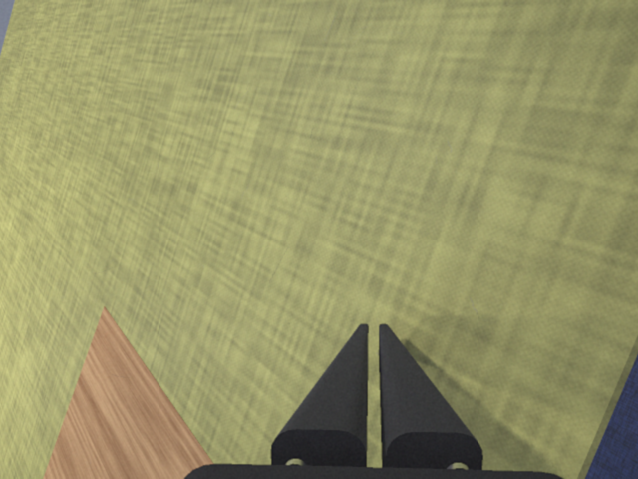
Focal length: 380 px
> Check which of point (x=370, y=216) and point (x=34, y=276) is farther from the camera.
Point (x=34, y=276)
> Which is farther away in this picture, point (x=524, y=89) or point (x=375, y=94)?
Point (x=375, y=94)
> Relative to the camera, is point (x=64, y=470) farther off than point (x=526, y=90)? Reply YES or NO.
YES
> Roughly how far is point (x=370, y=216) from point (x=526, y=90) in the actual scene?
Around 0.085 metres
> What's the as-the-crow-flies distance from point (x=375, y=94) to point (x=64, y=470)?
Around 0.408 metres
